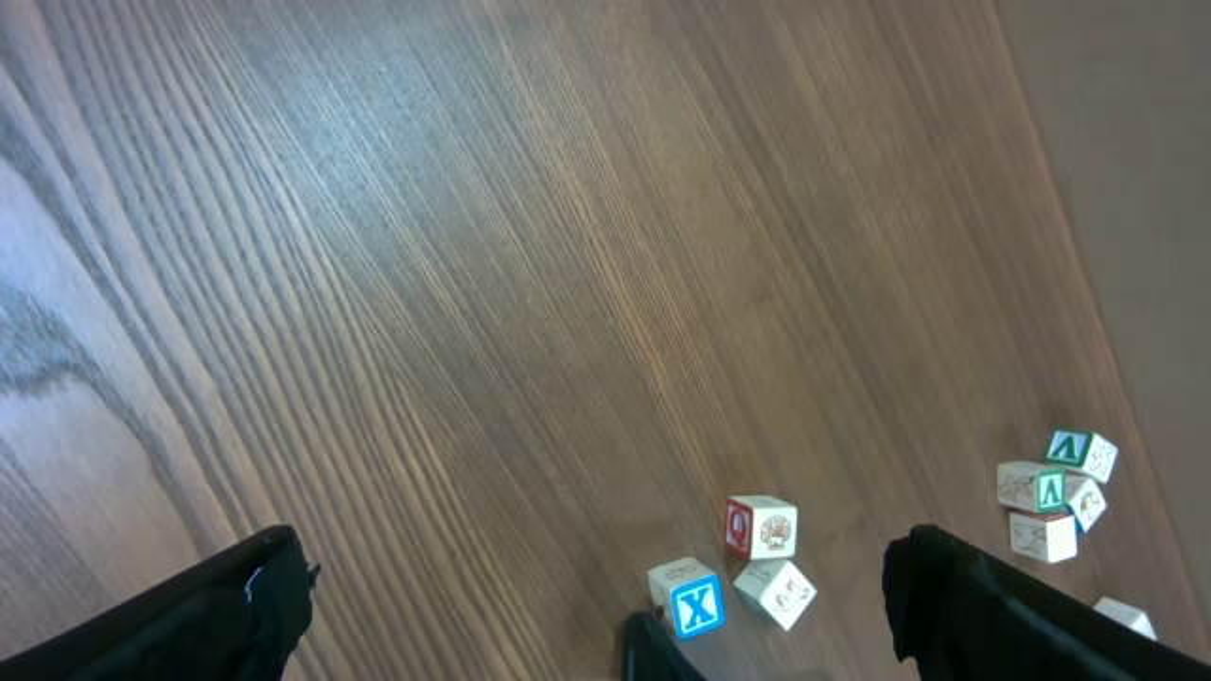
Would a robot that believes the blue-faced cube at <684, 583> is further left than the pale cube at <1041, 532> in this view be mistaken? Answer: No.
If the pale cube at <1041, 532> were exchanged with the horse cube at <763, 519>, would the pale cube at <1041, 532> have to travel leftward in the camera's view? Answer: Yes.
